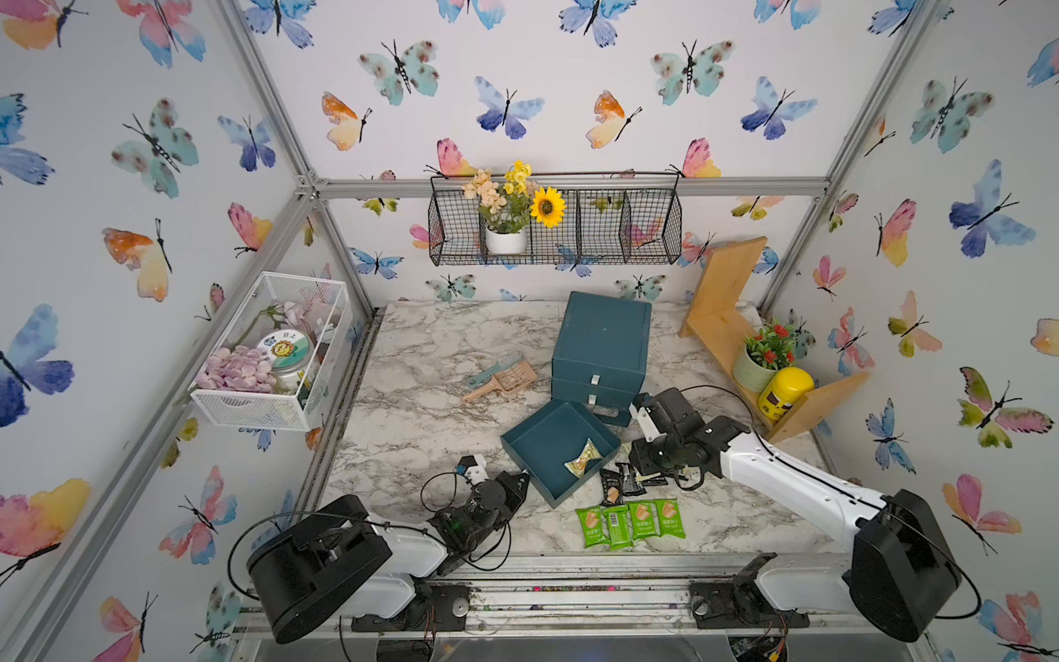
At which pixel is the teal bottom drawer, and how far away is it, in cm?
(545, 445), 95.0 cm
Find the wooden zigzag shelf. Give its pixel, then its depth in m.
(713, 325), 1.104 m
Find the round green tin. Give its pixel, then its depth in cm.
(289, 351), 66.5 cm
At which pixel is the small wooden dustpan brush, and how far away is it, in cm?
(512, 375), 108.2 cm
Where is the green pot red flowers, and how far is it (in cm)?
(771, 349), 88.3 cm
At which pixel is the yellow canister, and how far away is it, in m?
(786, 388), 0.843 m
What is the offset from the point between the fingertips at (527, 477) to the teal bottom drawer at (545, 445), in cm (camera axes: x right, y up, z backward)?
3.8, 5.3, -6.7
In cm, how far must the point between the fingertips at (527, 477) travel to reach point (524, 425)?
11.2
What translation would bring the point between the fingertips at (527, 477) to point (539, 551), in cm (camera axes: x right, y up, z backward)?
2.8, -12.8, 6.0
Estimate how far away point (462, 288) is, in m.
1.23
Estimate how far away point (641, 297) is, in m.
1.25
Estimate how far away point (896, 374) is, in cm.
79.3
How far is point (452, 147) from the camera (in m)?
0.91
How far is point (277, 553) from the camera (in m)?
0.45
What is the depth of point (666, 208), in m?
0.97
